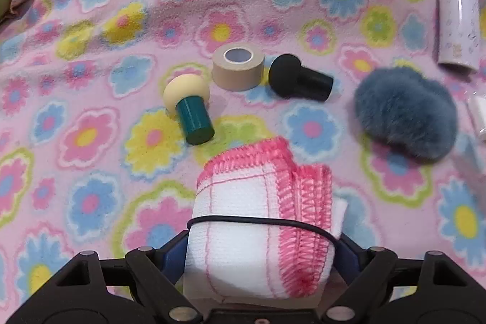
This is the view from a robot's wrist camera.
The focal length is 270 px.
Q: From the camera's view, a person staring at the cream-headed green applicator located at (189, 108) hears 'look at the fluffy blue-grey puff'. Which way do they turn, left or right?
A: right
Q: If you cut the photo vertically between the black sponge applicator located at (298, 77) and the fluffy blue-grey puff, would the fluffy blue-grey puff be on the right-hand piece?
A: yes
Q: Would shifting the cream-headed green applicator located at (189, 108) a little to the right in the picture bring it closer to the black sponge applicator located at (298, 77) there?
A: yes
